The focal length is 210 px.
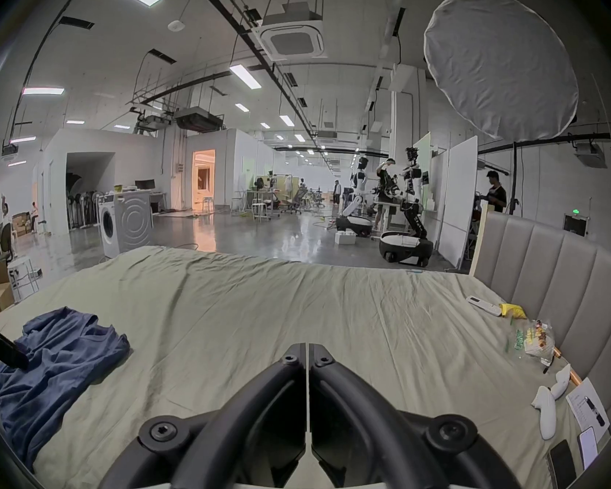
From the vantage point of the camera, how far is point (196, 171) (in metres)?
6.800

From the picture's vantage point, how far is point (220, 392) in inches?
10.80

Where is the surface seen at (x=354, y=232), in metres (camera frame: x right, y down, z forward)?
(0.855, -0.214, 3.533)

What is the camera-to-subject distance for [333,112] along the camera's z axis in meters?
6.730

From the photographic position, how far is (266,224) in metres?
4.926

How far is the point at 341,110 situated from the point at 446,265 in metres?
6.747

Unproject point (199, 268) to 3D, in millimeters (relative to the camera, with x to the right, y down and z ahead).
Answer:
(-447, 97, 799)

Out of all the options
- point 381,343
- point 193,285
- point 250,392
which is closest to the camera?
point 250,392

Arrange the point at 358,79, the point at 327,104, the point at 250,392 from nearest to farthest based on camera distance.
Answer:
the point at 250,392 → the point at 358,79 → the point at 327,104

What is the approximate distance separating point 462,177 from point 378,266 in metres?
1.718

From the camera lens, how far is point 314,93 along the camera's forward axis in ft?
19.929

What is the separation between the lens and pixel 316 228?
4.598 m

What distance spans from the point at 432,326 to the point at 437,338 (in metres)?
0.056

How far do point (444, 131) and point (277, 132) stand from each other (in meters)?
5.943

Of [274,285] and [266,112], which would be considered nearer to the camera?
[274,285]

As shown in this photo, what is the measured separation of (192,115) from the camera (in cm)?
514.4

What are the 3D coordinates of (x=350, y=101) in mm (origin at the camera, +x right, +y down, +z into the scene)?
(1567, -5066, 6153)

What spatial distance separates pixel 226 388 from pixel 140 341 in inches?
9.95

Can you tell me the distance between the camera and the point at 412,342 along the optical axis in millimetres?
426

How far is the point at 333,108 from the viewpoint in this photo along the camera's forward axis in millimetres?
6607

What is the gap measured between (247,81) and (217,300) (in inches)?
200.30

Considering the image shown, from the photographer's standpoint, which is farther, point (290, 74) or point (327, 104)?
point (327, 104)

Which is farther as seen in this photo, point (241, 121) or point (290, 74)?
point (241, 121)
